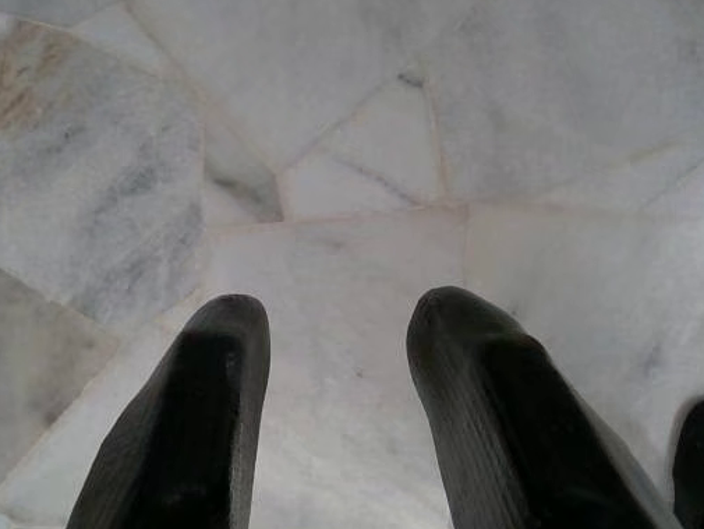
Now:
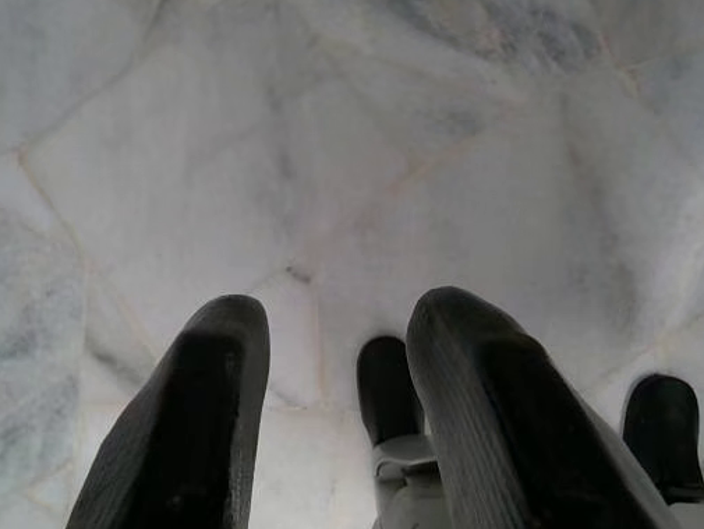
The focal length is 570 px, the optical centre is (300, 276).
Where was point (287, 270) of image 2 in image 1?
[399, 77]
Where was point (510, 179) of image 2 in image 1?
out of view
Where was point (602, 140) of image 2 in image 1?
out of view
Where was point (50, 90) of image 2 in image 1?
out of view
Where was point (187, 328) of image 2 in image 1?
on the gripper
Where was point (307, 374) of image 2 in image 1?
[428, 174]
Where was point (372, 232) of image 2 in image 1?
[479, 33]
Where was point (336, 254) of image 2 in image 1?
[445, 58]
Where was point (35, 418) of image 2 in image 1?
[160, 248]
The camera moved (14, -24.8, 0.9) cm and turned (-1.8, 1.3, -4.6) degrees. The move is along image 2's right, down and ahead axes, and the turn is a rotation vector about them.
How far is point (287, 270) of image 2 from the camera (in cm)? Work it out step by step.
Same point in image 1: (399, 77)
Lens distortion: small
Corrected for the turn = (399, 77) rotated by (1.8, -1.3, 4.6) degrees = (403, 66)
Shift in y = 66 - 270 = -204 px
Pixels from centre = 66 - 276 = -210 px
Depth = (focal length · move down - pixels from centre · move ahead) / shift = (570 · (-24.8) - (-210) · 0.9) / (-204) = (-14136 - (-189)) / (-204) = -13947 / (-204) = 68.4 cm
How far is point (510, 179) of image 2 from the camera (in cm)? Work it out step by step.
Same point in image 1: out of view, so can't triangulate
Depth ≈ 66.7 cm
